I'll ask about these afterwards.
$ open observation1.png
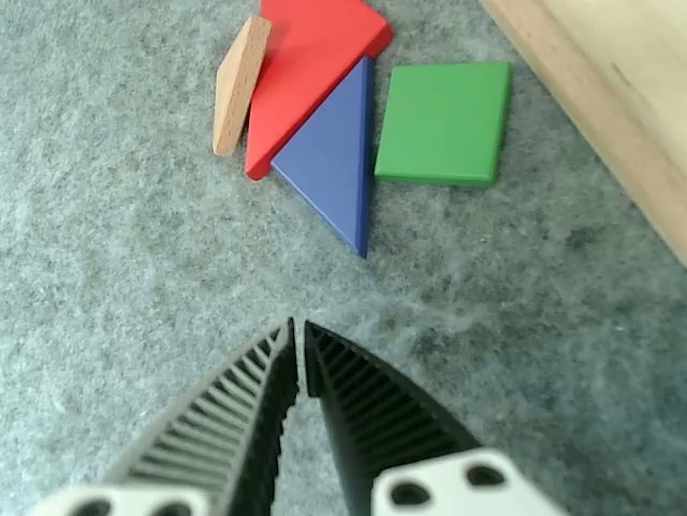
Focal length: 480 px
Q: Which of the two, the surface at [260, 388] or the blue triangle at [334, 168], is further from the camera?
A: blue triangle at [334, 168]
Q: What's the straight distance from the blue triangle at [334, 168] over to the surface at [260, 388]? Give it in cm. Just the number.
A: 7.9
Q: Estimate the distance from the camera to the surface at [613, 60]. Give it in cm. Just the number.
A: 13.5
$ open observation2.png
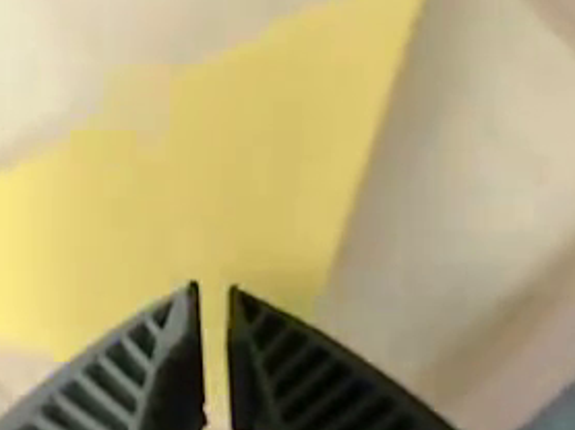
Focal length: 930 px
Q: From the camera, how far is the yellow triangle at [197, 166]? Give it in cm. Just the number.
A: 12.6
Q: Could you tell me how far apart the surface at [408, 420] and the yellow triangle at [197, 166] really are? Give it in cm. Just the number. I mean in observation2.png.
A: 4.7
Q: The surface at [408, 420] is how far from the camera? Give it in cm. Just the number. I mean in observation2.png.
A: 9.8
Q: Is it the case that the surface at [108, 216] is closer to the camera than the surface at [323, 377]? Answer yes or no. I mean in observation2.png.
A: No
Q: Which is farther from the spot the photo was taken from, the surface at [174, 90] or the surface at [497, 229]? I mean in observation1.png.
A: surface at [174, 90]
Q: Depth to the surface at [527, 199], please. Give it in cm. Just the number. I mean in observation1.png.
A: 13.8
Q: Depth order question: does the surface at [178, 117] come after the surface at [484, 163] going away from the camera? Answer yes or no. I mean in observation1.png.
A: Yes
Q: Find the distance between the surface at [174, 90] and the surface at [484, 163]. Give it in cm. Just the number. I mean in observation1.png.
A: 12.8
